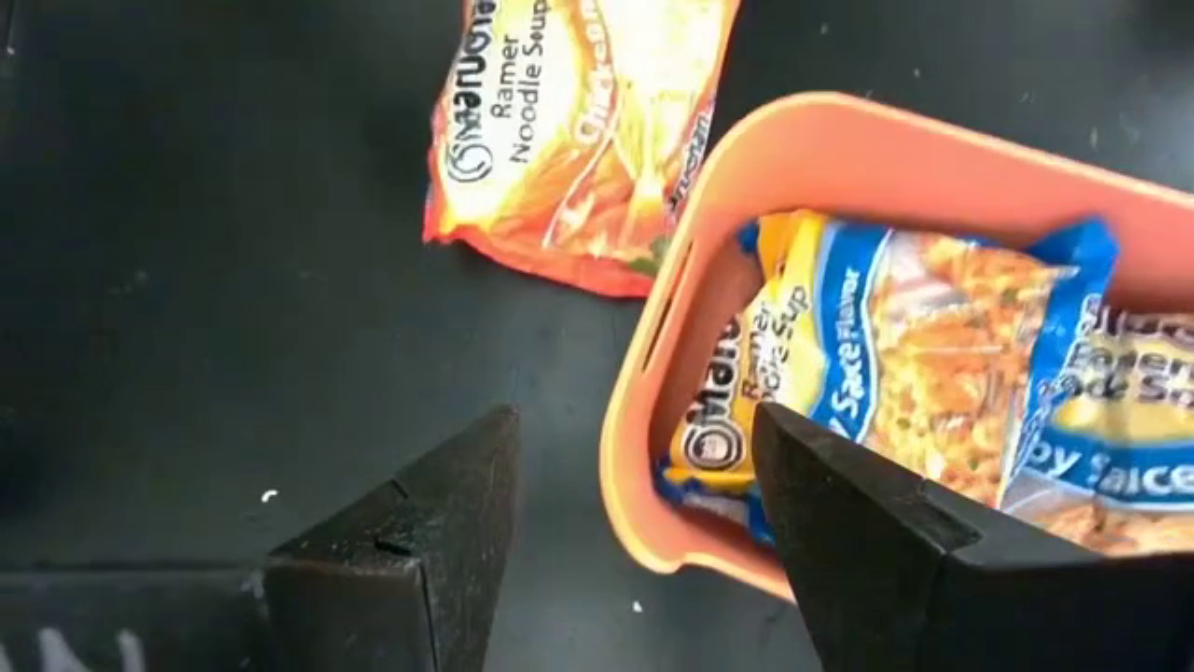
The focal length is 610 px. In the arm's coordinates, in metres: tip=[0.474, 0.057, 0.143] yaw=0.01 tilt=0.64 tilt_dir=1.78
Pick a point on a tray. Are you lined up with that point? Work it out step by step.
Tray: at (896, 159)
Spot straight below the gripper: (665, 466)
Offset right in the picture: about 0.072 m
Offset up in the picture: about 0.087 m
Picture right, in the arm's axes = (cos(yaw), sin(yaw)) = (cos(0.01), sin(0.01)) = (1.000, 0.010)
Picture up, in the arm's axes = (-sin(yaw), cos(yaw)) = (-0.010, 1.000)
Move = offset right * picture right + offset up * picture up = 0.072 * (1.000, 0.010) + 0.087 * (-0.010, 1.000) = (0.071, 0.088) m
Target = tip + move = (0.474, 0.057) + (0.071, 0.088) = (0.545, 0.145) m
Distance to move = sqrt(0.071^2 + 0.088^2) = 0.113 m
Lined up (within 0.02 m)? 0.113 >= 0.02, so no
